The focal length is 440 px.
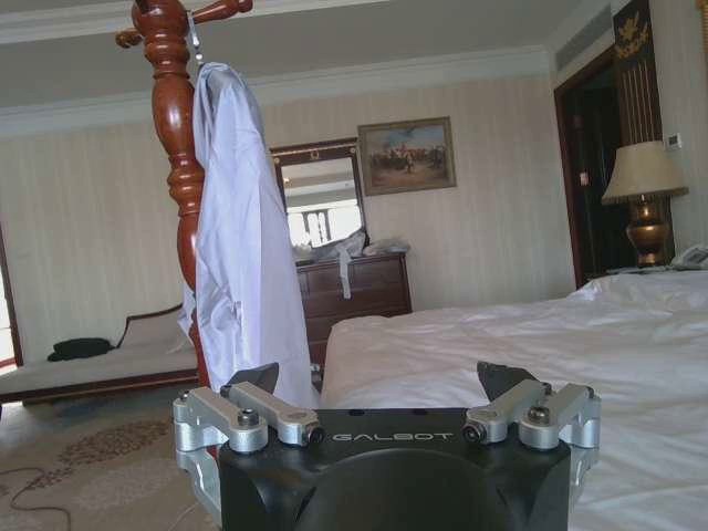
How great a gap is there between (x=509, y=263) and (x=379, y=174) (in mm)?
1418

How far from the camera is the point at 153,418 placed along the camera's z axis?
2937mm

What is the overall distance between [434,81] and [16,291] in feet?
13.47

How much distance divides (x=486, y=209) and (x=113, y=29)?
312.3 cm

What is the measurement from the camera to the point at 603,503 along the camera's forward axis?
1.577 feet

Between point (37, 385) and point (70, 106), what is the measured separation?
2.34m

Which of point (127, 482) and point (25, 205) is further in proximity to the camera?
point (25, 205)

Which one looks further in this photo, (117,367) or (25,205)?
(25,205)

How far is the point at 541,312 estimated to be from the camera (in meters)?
1.61

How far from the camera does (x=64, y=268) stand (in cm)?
376.6

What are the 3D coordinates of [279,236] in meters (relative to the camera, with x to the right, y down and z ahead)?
(-0.089, -0.041, 0.505)

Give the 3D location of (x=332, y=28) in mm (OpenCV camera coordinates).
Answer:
(-171, -1752, 3117)

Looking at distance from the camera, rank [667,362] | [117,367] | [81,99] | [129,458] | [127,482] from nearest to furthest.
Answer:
[667,362], [127,482], [129,458], [117,367], [81,99]

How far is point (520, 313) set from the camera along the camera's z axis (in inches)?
65.27

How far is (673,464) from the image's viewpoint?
1.743 ft

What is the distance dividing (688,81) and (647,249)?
3.186 feet

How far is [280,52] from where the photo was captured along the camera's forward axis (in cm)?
336.6

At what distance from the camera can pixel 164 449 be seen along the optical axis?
238.9 cm

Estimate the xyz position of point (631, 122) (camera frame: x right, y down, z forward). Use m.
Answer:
(1.869, -1.014, 2.936)

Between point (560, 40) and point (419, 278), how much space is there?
7.631ft

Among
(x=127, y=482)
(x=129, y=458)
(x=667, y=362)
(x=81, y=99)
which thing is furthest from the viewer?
(x=81, y=99)

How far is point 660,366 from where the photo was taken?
2.797ft
